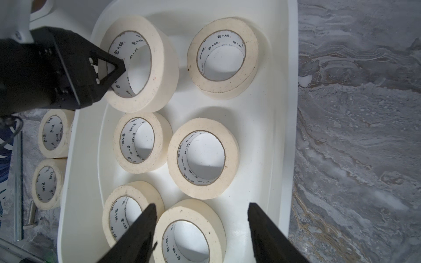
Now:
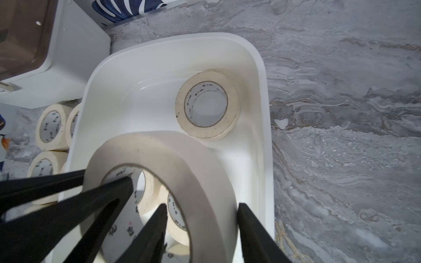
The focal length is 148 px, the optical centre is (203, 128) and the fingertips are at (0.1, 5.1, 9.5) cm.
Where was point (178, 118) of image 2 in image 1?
[190, 72]
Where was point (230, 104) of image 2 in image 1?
[248, 55]
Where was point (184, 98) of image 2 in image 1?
[196, 50]
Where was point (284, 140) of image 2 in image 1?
[305, 99]
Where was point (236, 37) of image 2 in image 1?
out of view
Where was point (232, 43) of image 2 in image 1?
out of view
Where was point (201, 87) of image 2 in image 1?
[216, 39]
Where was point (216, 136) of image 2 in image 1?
[230, 90]
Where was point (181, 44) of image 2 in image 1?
out of view
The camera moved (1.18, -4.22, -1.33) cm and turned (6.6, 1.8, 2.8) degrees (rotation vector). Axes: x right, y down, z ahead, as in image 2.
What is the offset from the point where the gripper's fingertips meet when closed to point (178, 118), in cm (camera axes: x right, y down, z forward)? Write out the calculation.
Same point in image 1: (190, 72)
Lens distortion: small, but non-square pixels can throw off triangulation
Depth ≈ 27.6 cm
Right of the camera ≈ -4.7 cm
Down from the camera ≈ -1.7 cm
From the fingertips = (right, down, depth) − fingertips = (-4.7, -1.7, 27.6) − (0.1, 5.1, 9.5) = (-4.8, -6.8, 18.1) cm
If I closed now, would that point be between the fingertips? no
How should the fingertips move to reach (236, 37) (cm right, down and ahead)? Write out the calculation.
Same point in image 1: out of view, so can't triangulate
Depth ≈ 21.3 cm
Right of the camera ≈ 4.8 cm
Down from the camera ≈ -12.3 cm
From the fingertips = (right, down, depth) − fingertips = (4.8, -12.3, 21.3) − (0.1, 5.1, 9.5) = (4.7, -17.4, 11.8) cm
If I closed now, would that point be between the fingertips? no
